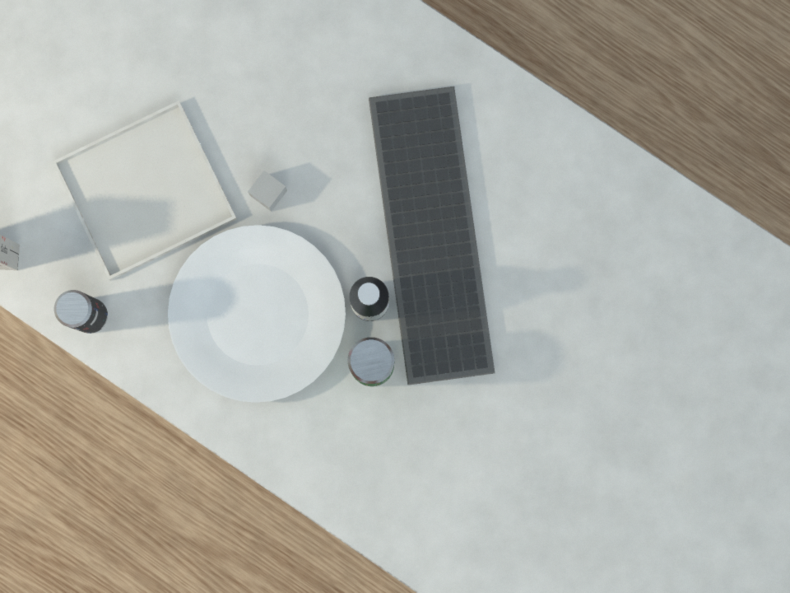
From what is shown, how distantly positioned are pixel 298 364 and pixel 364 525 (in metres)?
0.26

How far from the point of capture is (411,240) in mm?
2302

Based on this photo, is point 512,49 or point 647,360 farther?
point 512,49

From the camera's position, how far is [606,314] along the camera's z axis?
90.94 inches

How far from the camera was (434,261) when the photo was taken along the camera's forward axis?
7.554 ft

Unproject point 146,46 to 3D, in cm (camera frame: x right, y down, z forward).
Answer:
(-37.5, -37.7, 234.5)

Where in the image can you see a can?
(371, 361)

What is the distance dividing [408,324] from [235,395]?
275mm

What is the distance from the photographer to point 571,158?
7.648 feet

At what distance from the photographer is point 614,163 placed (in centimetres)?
233.0

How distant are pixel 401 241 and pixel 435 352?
0.562 feet

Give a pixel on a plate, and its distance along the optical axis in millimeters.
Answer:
(256,314), 2305 millimeters

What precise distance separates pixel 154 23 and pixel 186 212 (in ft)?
0.96

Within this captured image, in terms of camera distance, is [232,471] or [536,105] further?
[232,471]

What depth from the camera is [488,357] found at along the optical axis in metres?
2.29

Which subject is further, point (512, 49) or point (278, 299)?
point (512, 49)

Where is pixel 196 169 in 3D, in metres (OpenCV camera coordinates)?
(-0.298, -0.190, 2.325)

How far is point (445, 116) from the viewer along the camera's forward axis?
2322 millimetres

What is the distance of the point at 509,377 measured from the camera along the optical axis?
230.1 cm
